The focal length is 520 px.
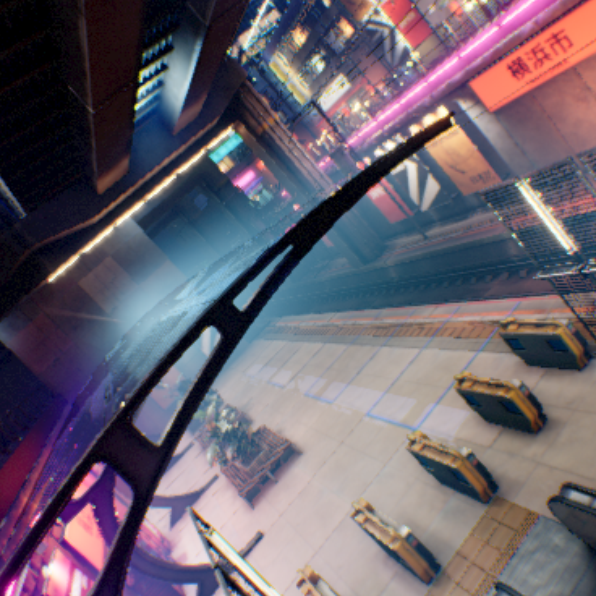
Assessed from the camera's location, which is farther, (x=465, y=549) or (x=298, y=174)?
(x=298, y=174)

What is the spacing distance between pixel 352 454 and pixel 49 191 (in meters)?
20.2

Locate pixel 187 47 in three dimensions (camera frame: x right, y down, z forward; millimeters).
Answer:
(-4616, -10339, 20902)

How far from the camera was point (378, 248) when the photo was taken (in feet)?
112

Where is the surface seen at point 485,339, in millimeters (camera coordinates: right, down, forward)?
(5891, 1290, 16735)

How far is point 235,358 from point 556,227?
31.5 metres

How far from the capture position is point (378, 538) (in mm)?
11269

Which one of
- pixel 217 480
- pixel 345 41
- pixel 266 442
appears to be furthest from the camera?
pixel 345 41

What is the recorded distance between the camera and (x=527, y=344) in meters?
13.4

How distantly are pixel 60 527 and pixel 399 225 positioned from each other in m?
24.9

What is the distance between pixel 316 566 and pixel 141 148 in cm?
2329

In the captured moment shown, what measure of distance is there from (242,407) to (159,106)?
17.1m

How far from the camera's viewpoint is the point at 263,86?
66.2 meters

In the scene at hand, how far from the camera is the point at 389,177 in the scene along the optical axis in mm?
30209

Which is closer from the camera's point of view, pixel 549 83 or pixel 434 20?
pixel 549 83

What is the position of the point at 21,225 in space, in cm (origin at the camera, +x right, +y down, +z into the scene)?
(-1437, -375, 2622)

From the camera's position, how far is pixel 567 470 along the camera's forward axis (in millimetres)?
10624

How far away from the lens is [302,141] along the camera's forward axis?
67.3m

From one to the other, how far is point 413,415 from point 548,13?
13.9 meters

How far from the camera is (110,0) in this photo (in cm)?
1206

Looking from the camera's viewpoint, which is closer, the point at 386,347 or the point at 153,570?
the point at 153,570

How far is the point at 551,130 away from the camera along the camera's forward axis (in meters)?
20.6

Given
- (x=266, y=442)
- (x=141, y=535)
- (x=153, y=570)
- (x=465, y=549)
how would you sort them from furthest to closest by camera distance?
(x=266, y=442)
(x=141, y=535)
(x=153, y=570)
(x=465, y=549)
